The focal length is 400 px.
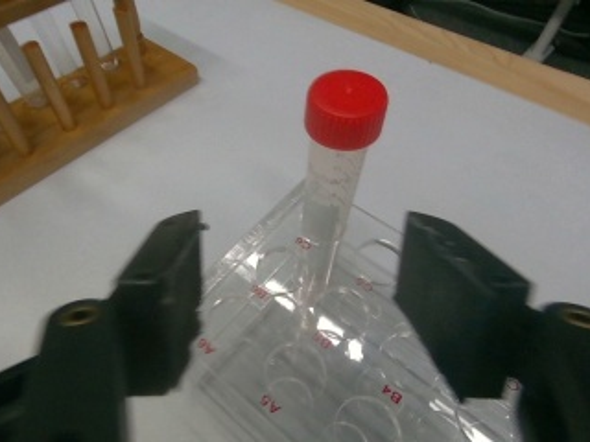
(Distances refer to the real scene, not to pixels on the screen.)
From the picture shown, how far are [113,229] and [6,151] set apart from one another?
90mm

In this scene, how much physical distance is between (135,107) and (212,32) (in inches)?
5.13

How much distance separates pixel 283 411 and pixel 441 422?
0.141 ft

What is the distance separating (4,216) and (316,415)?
0.718ft

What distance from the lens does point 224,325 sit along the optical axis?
4.83 inches

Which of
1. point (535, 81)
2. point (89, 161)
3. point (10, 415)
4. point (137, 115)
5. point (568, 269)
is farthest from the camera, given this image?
point (535, 81)

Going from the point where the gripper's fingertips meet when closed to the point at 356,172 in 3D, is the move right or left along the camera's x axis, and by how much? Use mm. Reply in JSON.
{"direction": "right", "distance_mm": 18}

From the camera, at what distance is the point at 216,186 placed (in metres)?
0.247

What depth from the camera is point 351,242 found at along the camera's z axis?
14.4 centimetres

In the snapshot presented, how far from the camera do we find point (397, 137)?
0.284 m

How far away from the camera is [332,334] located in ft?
0.406

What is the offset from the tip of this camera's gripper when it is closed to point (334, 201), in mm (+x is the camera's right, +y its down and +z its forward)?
(13, -12, 13)

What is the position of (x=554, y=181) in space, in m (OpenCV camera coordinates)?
(0.163, -0.025, 0.267)

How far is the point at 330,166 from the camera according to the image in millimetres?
113

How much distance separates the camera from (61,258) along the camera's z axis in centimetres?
21.0

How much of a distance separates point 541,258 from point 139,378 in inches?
8.96

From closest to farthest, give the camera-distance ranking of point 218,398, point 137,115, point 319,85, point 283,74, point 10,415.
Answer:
point 10,415 < point 319,85 < point 218,398 < point 137,115 < point 283,74

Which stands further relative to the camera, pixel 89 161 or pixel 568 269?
pixel 89 161

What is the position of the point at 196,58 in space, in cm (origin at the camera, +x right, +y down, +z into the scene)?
(-8.3, -13.8, 33.1)

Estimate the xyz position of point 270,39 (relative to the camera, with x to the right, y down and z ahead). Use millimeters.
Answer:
(-23, -161, 352)

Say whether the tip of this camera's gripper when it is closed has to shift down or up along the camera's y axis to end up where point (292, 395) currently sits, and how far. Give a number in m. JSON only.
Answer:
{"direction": "down", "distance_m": 0.043}

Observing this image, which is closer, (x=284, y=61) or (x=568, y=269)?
(x=568, y=269)

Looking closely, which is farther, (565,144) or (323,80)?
(565,144)

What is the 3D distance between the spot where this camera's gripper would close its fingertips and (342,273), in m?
0.031

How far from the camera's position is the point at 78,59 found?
32.4 cm

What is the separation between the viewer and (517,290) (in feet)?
0.231

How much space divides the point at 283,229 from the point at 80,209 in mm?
152
